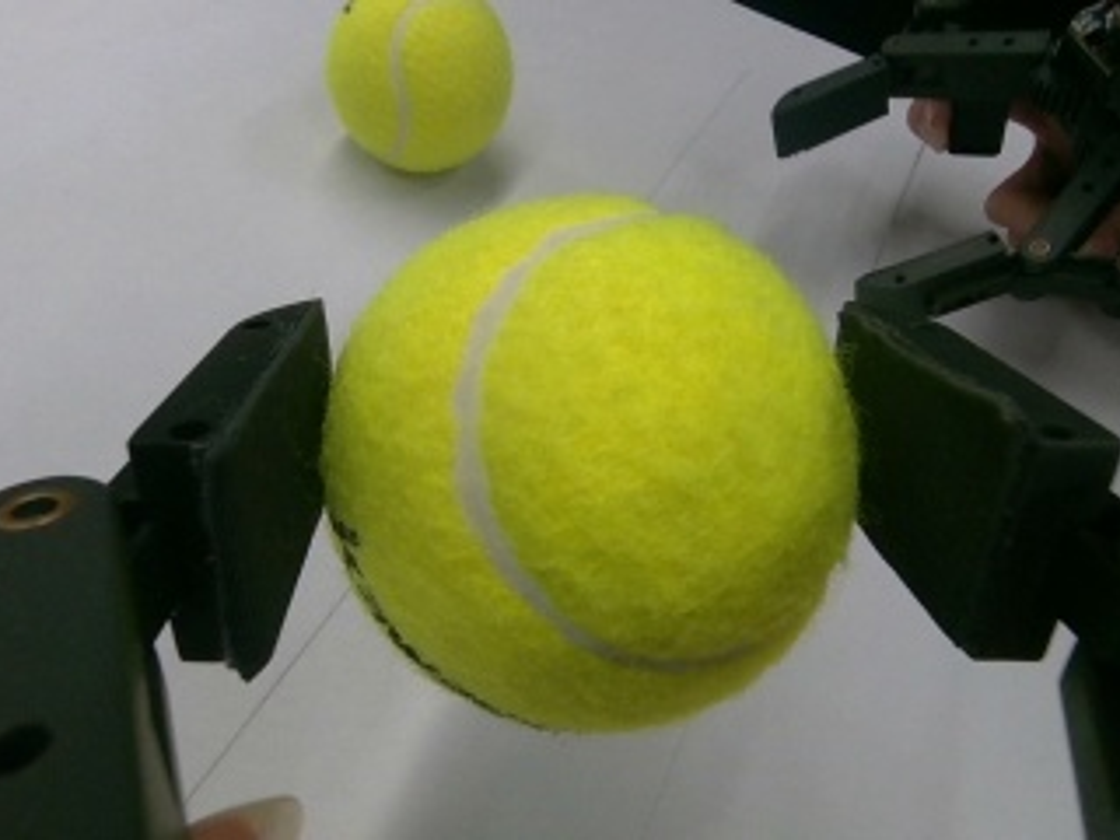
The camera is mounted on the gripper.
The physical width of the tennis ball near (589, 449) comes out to 0.066 meters.
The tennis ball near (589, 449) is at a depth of 0.079 meters.
